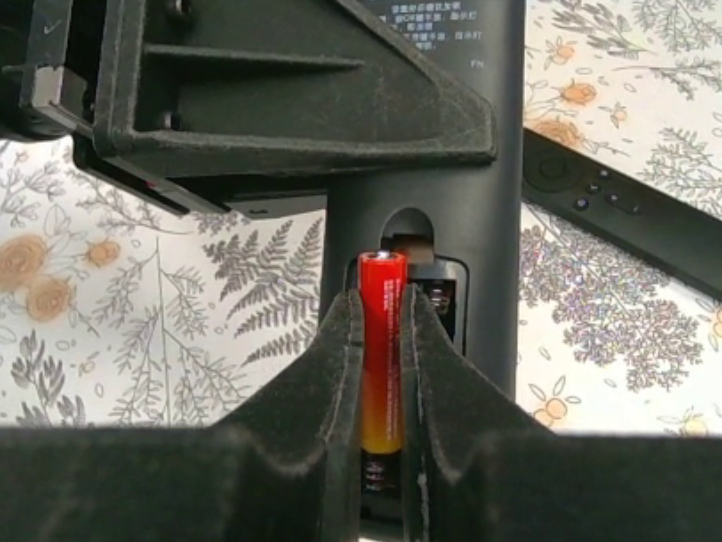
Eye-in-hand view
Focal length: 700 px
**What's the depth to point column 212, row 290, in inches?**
About 15.5in from the camera.

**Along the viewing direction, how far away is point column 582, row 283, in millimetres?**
Maybe 353mm.

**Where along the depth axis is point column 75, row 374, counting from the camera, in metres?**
Looks like 0.383m.

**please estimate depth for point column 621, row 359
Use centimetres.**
Point column 621, row 359 sits about 32.9cm away.

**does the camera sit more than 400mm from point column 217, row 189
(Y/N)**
N

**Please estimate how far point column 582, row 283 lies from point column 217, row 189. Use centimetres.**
22.5cm

